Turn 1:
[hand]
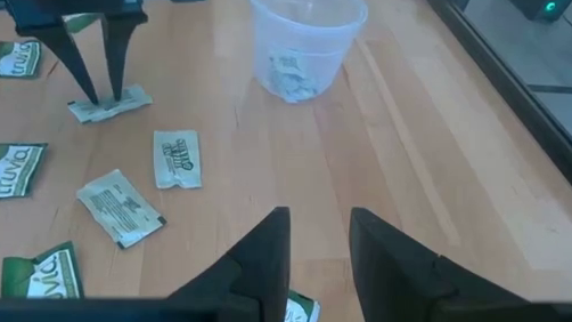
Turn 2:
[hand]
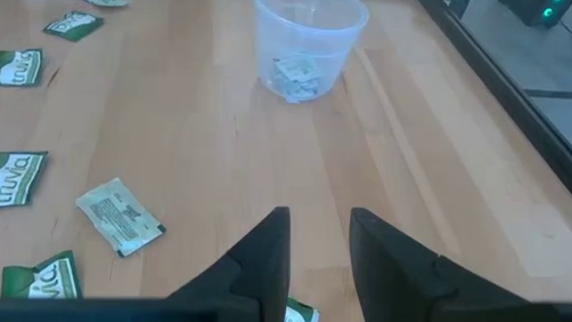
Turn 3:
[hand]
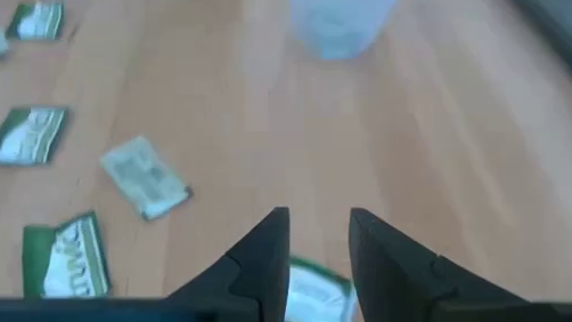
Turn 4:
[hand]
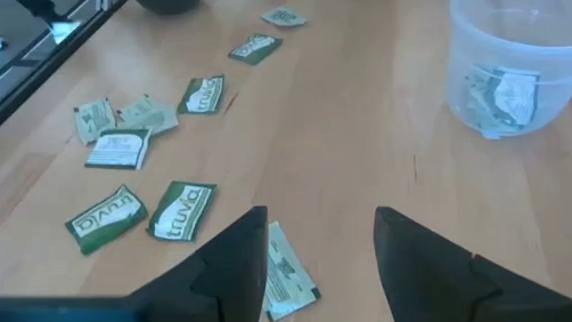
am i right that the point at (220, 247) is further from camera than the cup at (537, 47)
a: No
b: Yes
a
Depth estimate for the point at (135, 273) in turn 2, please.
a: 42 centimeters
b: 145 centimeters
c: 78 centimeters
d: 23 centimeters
d
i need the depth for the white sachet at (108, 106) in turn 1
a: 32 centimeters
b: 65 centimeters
a
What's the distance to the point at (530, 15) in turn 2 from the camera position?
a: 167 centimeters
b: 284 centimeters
b
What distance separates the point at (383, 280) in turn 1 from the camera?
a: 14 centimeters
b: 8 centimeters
b
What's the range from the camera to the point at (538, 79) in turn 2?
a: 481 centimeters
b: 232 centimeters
b
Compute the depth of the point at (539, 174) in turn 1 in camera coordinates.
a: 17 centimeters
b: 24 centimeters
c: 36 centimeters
c
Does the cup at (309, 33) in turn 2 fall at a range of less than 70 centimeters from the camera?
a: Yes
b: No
a
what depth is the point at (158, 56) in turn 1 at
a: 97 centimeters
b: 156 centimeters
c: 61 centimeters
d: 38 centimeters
d
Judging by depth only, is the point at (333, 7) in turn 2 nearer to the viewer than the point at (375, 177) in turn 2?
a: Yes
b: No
b
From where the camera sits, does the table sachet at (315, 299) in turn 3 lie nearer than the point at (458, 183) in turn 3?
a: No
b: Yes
b
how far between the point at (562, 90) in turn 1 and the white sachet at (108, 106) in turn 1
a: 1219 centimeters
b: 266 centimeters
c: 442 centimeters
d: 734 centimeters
b
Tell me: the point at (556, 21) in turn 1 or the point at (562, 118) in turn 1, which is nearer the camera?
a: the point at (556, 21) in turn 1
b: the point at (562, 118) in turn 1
b
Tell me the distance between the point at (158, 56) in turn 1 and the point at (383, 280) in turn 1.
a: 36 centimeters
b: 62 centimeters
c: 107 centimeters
a
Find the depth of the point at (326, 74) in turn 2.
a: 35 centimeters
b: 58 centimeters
a
